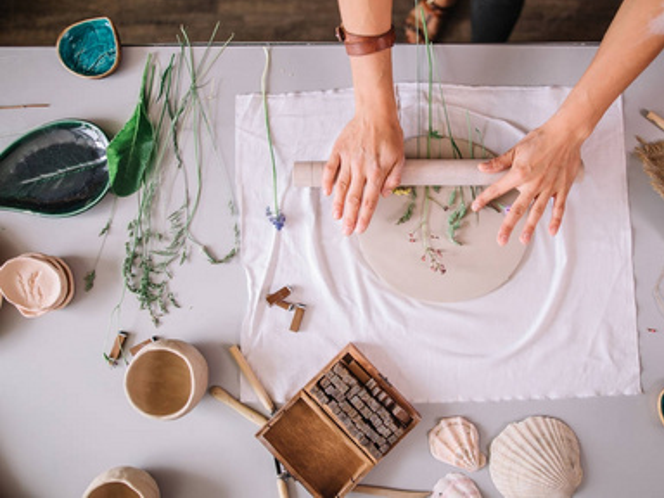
[INFO] the white fabric cloth at pixel (x=426, y=338) depth: 1065 mm
[INFO] direct distance the white fabric cloth at pixel (x=426, y=338)–the beige ceramic cup at pixel (x=166, y=379): 373 mm
[INFO] viewer distance to the beige ceramic cup at pixel (x=166, y=379): 1011 mm
[INFO] the wooden rolling pin at pixel (x=412, y=173) depth value: 1020 mm
[INFO] range to the gray clay disc: 1061 mm
[INFO] camera-to-point at (x=478, y=225) distance: 1068 mm
[INFO] the gray clay disc at pixel (x=455, y=260) → the wooden rolling pin at pixel (x=412, y=173) length: 145 mm
